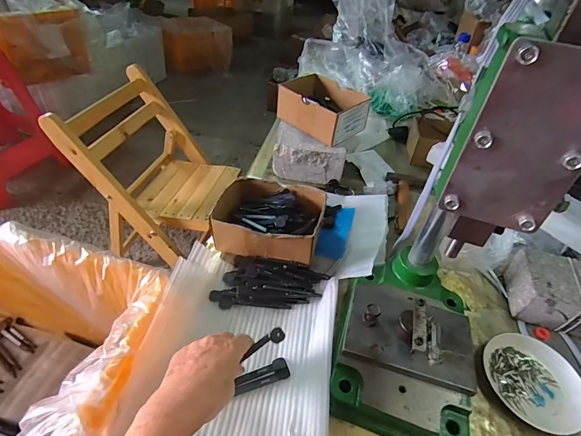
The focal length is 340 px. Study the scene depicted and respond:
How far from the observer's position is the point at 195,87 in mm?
2279

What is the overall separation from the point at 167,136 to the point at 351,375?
3.269 ft

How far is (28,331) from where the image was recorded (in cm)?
63.2

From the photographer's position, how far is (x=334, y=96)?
0.74m

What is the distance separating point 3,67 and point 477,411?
1.62m

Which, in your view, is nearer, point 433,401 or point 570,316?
point 433,401

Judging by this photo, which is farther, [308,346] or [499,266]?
[499,266]

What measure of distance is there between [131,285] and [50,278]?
0.12 m

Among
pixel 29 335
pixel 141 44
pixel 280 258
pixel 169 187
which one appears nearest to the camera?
pixel 280 258

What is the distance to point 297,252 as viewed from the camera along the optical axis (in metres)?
0.51

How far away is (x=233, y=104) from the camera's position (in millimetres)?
2238

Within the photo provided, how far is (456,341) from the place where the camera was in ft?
1.36

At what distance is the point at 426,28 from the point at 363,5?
150.8 cm

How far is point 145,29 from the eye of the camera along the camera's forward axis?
6.575 ft

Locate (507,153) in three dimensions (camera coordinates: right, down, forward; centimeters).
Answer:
(15.2, -4.5, 23.7)

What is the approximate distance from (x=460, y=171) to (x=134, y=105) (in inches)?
41.14

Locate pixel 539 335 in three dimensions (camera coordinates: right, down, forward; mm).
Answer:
(355, 168, 484)

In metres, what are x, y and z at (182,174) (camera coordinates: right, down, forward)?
(-0.350, -0.140, 1.121)

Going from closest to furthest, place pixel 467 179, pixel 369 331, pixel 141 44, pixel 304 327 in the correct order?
pixel 467 179 < pixel 369 331 < pixel 304 327 < pixel 141 44

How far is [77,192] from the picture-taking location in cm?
139.9

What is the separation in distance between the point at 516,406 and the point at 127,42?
230.6 cm

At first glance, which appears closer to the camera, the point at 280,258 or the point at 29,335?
the point at 280,258

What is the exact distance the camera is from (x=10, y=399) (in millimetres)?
546
